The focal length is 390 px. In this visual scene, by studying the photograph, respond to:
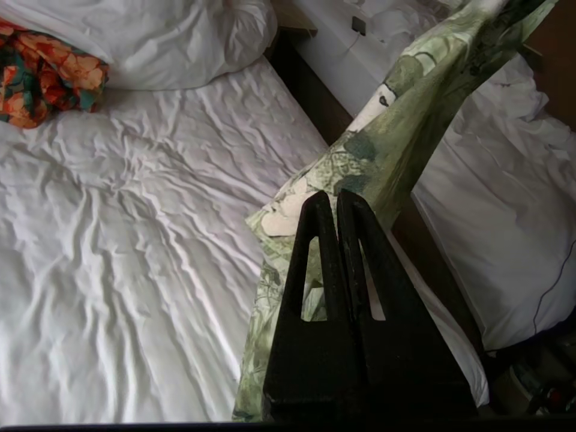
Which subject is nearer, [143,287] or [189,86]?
[143,287]

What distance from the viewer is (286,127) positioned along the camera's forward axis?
1.142m

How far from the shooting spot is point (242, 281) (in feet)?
2.570

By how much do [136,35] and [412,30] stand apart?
1279mm

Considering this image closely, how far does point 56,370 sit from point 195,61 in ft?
2.673

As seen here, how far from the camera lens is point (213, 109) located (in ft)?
3.561

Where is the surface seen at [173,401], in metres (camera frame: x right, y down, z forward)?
(-0.179, 0.289, 0.600)

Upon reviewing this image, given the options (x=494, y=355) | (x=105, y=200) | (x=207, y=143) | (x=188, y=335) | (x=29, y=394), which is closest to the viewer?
(x=29, y=394)

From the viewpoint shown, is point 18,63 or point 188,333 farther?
point 18,63

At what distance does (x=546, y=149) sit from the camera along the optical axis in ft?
5.175

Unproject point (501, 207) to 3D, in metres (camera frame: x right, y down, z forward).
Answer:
(0.747, -0.030, 1.322)

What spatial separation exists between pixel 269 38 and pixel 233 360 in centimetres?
108.1

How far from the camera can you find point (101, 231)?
29.18 inches

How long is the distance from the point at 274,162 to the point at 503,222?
845 mm

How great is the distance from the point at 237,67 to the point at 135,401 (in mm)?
968

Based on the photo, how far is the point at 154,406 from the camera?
1.924ft

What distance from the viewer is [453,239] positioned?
143.0 cm

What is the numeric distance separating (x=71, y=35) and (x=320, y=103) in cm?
131.1

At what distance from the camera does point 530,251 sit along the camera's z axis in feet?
4.142

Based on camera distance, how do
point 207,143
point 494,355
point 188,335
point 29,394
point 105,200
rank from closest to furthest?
point 29,394 < point 188,335 < point 105,200 < point 207,143 < point 494,355

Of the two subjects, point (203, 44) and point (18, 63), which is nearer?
point (18, 63)

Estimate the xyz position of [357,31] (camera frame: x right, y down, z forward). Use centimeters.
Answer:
(33.2, -87.5, 182.7)

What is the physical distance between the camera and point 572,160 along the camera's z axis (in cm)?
158.9
